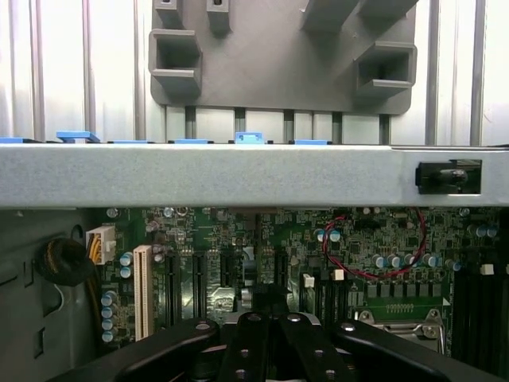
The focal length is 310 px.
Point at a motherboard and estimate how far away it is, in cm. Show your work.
Pixel: (202, 260)
Endpoints: (101, 278), (454, 281)
Apparent span = √((454 - 101)² + (281 - 278)²) = 353 px
True span ≈ 27.4 cm
Depth = focal length × true span / apparent span = 310 × 27.4 / 353 = 24.1 cm
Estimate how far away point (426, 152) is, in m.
0.09
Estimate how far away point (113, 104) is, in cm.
24.8
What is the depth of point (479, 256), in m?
0.24
